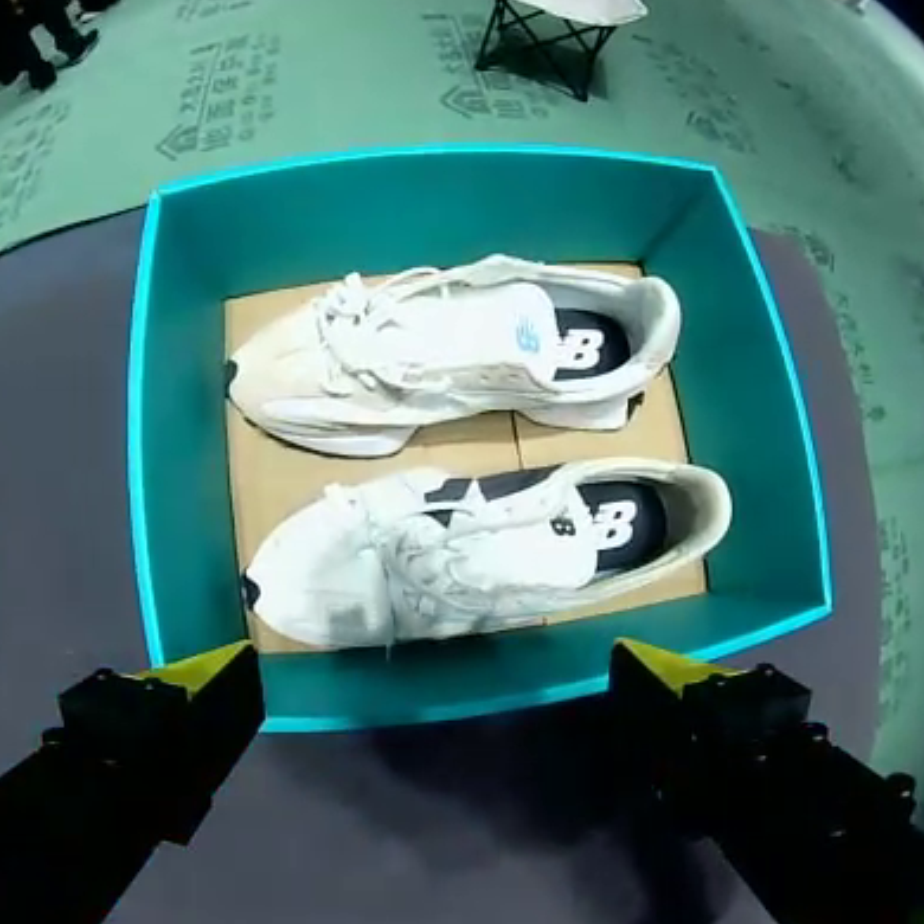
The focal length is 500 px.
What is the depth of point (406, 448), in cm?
35.5
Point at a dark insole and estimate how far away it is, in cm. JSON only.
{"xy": [595, 344], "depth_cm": 32.6}
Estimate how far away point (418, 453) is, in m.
0.355
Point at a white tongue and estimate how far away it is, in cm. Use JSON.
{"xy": [505, 321], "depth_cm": 27.9}
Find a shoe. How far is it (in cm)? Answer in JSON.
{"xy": [420, 553], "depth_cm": 26.5}
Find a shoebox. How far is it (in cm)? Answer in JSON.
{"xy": [238, 233], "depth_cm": 28.7}
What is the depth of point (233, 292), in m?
0.355
